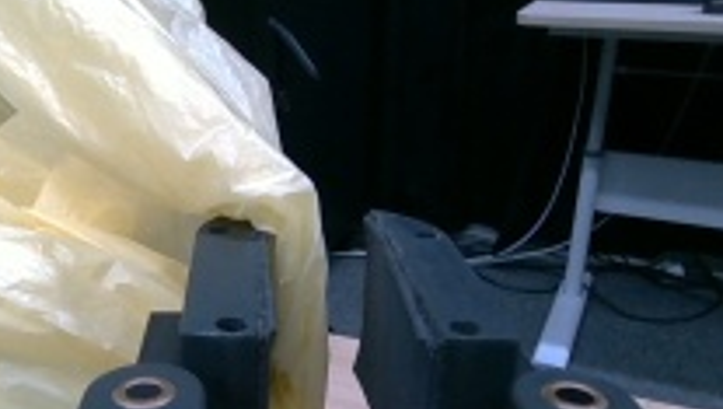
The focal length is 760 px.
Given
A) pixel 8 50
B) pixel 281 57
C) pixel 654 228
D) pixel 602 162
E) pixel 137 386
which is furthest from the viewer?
pixel 654 228

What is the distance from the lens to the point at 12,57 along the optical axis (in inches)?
4.18

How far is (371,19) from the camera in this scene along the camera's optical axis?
2.016m

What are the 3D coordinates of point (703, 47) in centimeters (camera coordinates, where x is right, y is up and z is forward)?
(71.9, 33.4, 174.7)

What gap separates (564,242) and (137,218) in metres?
1.995

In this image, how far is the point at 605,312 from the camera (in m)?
1.879

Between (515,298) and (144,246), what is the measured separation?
1850 millimetres

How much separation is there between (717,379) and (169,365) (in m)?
1.778

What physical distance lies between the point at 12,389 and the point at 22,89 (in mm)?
45

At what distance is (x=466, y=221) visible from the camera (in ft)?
7.322

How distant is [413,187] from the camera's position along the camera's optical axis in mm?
2250

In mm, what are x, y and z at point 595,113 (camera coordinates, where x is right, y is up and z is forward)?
(496, 195, 1736)

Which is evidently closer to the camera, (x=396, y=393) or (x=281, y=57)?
(x=396, y=393)

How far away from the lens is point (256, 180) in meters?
0.109

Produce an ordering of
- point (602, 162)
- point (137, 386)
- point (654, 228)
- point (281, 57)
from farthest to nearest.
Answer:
point (654, 228), point (602, 162), point (281, 57), point (137, 386)

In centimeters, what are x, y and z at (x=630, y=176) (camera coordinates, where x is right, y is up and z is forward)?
(60.1, 6.2, 183.2)

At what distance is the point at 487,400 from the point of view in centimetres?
7.8

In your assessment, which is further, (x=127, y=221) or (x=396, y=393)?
(x=127, y=221)

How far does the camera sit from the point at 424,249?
9.7 centimetres

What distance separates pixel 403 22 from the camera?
2.092 metres

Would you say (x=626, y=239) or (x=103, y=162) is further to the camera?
(x=626, y=239)

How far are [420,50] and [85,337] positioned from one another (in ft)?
6.704

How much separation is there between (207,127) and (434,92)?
204.9 cm
